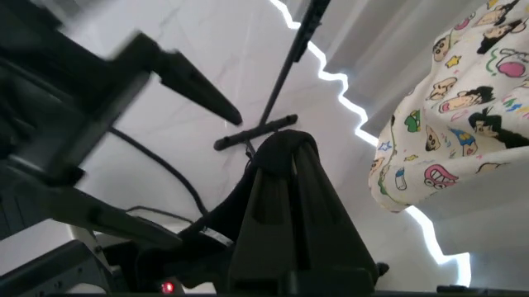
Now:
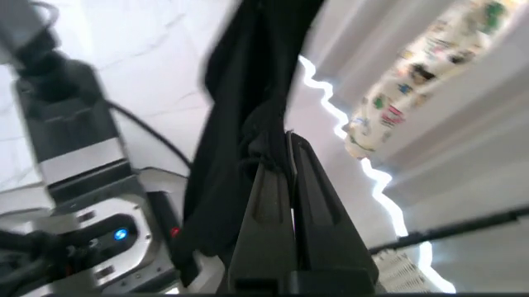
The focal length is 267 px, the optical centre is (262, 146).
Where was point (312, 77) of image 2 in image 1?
[325, 69]
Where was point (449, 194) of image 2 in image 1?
[497, 209]
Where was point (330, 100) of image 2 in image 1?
[346, 94]
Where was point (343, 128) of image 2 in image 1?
[363, 128]
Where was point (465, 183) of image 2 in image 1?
[520, 198]
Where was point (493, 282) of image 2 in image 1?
out of view
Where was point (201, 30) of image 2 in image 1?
[194, 26]
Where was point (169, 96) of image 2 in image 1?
[162, 110]
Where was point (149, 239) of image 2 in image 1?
out of view
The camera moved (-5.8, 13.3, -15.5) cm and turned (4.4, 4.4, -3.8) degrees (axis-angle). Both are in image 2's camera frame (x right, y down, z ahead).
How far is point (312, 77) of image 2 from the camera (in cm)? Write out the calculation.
In image 1: (325, 69)
Lens distortion: small
Without the rotation = (325, 69) rotated by (-4.4, -4.4, 3.8) degrees = (307, 95)
Shift in y = 95 - 77 = 18 px
Pixels from centre = 95 - 146 = -51 px
Depth = (focal length * move down - pixels from centre * move ahead) / shift = (267 * 13.3 - (-51) * (-15.5)) / 18 = (3551.1 - 790.5) / 18 = 2760.6 / 18 = 153.4 cm
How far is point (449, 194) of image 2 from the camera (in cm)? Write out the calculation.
In image 1: (497, 209)
Lens distortion: too large to triangulate
Depth by eye: about 105.8 cm
